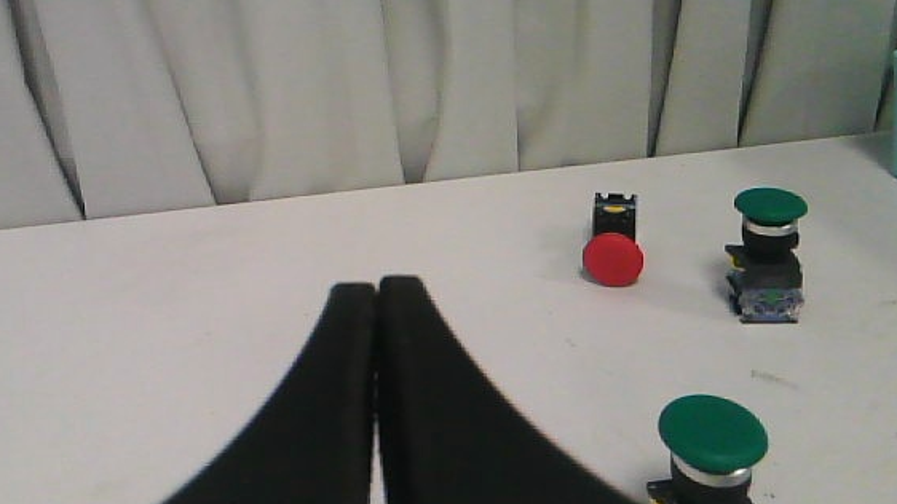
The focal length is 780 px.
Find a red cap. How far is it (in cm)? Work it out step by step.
Position in the image: (613, 260)
Edges: (583, 259), (642, 259)
Size in the image = 642 - 583 = 59 px
Real size: about 3.7 cm
Distance from the camera = focal length * real size / size in the image = 780 * 3.7 / 59 = 48.9 cm
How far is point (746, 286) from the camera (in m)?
0.461
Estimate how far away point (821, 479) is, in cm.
37.0
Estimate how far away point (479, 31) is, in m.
0.625
